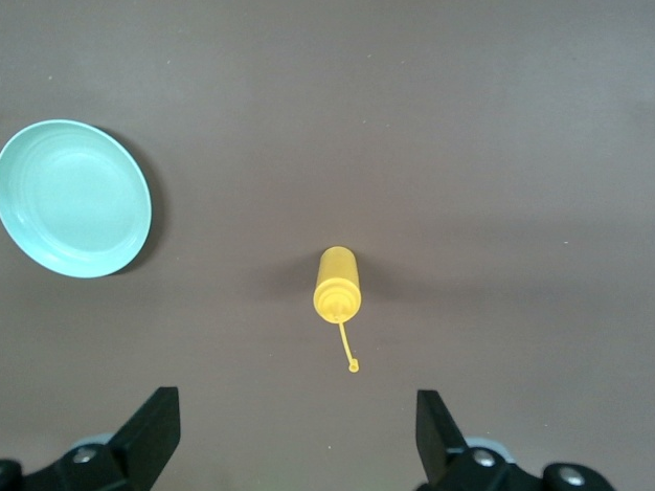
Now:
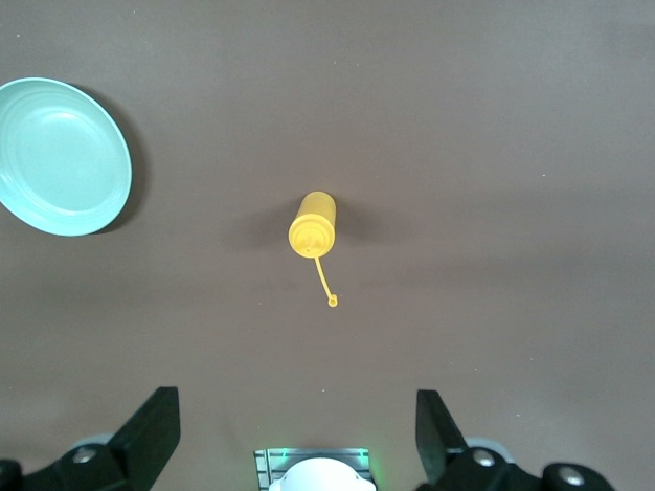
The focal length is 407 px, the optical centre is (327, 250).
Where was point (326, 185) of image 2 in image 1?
[348, 240]
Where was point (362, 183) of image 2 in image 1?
[384, 240]
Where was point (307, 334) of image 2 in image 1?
[317, 388]
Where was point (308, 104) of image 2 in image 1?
[335, 160]
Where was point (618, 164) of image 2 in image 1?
[641, 235]
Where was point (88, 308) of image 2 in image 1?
[92, 350]
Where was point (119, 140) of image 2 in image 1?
[141, 184]
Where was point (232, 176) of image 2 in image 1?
[253, 226]
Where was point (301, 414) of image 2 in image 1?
[305, 470]
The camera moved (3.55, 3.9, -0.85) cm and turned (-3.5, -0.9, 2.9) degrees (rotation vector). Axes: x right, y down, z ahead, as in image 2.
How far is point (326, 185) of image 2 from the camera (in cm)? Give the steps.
In image 1: (348, 240)
Lens distortion: small
Without the rotation = (348, 240) rotated by (3.5, 0.9, -2.9) degrees = (353, 214)
Disparity in y = 214 - 185 = 29 px
Pixels from centre = 214 - 250 = -36 px
Depth = (focal length · move down - pixels from centre · move ahead) / disparity = (407 · 3.9 - (-36) · (-0.85)) / 29 = (1587.3 - 30.6) / 29 = 1556.7 / 29 = 53.7 cm
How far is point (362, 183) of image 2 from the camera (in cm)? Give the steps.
In image 1: (384, 240)
Lens distortion: small
Without the rotation = (384, 240) rotated by (3.5, 0.9, -2.9) degrees = (390, 212)
Disparity in y = 212 - 183 = 29 px
Pixels from centre = 212 - 250 = -38 px
Depth = (focal length · move down - pixels from centre · move ahead) / disparity = (407 · 3.9 - (-38) · (-0.85)) / 29 = (1587.3 - 32.3) / 29 = 1555 / 29 = 53.6 cm
